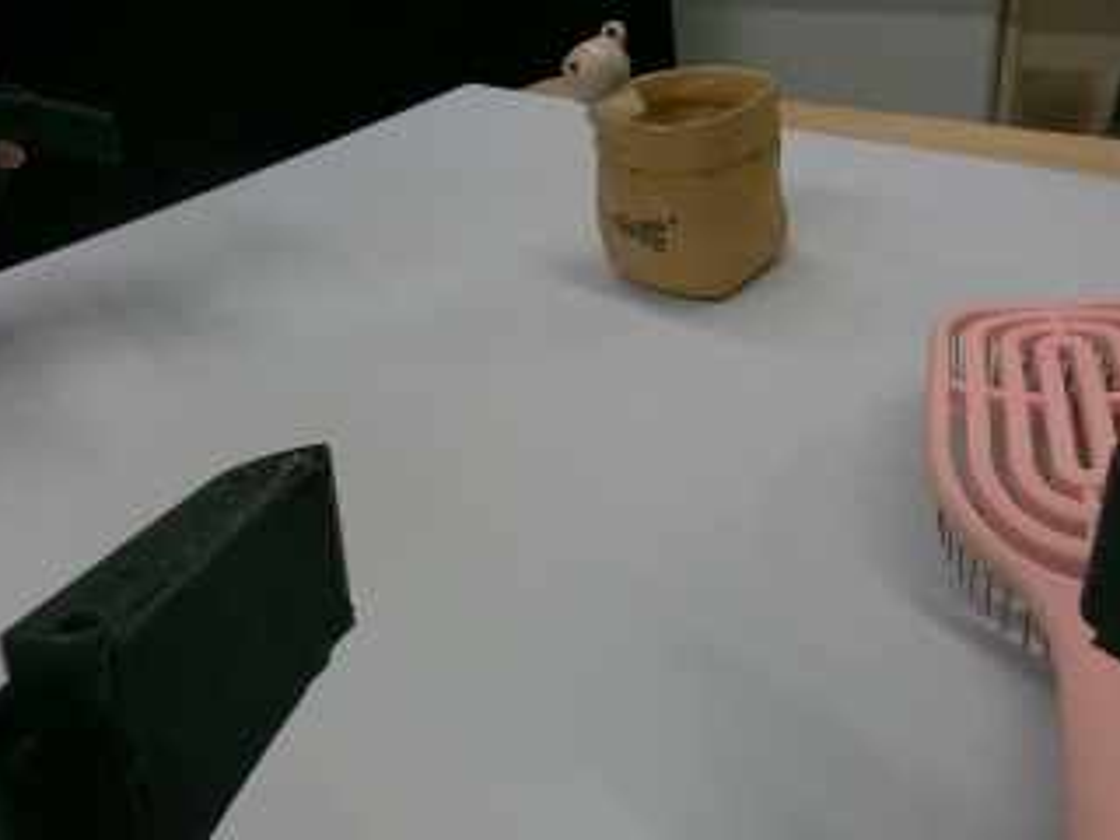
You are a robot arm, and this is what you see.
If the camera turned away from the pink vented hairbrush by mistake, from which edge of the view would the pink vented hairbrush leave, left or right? right
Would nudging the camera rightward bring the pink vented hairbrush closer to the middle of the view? yes
